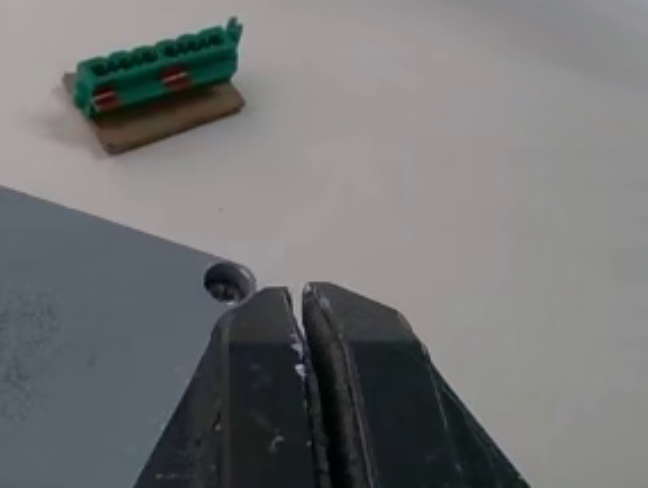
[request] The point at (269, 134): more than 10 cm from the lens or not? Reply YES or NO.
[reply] YES
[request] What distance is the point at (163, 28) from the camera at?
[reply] 24.6 cm
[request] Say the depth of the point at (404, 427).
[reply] 6.9 cm
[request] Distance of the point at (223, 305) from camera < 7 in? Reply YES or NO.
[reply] YES
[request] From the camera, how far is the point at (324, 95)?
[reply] 24.8 cm
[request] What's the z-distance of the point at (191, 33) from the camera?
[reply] 24.7 cm
